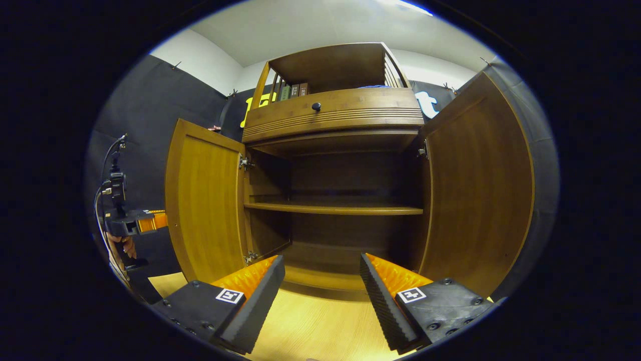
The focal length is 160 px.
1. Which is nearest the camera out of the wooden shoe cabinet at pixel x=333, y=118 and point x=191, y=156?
Point x=191, y=156
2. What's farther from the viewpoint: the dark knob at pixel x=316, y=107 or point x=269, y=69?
Point x=269, y=69
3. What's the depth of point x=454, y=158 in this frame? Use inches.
Approx. 8.0 inches
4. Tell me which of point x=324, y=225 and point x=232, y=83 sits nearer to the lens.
Point x=324, y=225
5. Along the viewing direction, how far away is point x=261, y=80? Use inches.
Approx. 20.7 inches
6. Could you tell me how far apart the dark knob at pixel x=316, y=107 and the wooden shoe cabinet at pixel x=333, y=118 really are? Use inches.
Approx. 2.3 inches
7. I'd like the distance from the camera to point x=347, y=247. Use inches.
Approx. 26.4 inches
